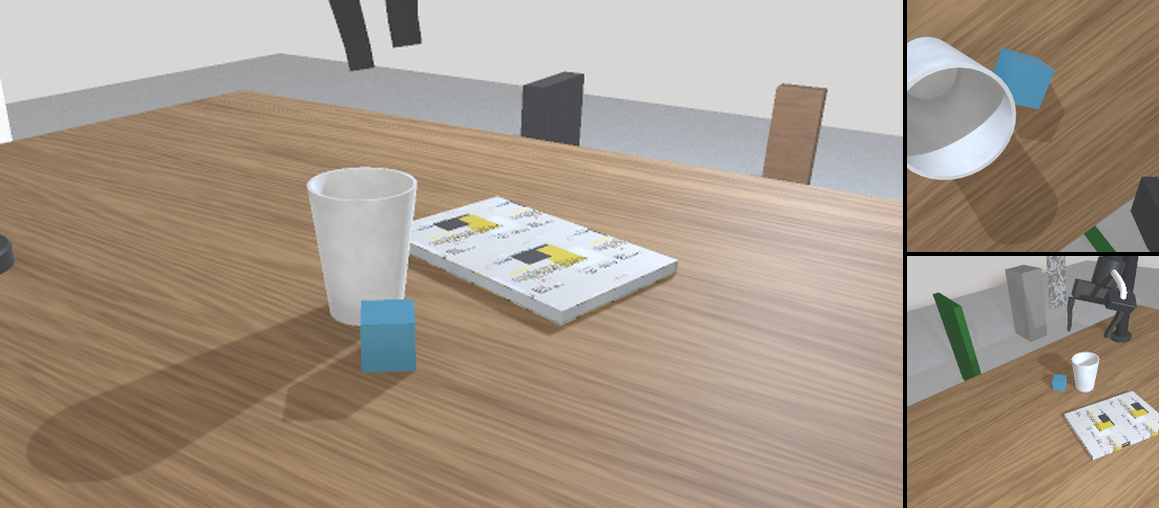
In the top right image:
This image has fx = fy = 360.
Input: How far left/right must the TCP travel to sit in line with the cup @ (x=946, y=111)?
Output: To be in line with the cup @ (x=946, y=111), the fingertips should slide 1.8 inches left.
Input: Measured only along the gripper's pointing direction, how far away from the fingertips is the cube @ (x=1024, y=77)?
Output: Along where the gripper points, the separation between its tips and the cube @ (x=1024, y=77) is 7.2 inches.
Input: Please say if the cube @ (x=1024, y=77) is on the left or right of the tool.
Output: To center on the cube @ (x=1024, y=77), the arm must translate right.
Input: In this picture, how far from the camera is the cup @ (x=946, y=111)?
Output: Measured from the camera, the cup @ (x=946, y=111) is 12.8 inches away.
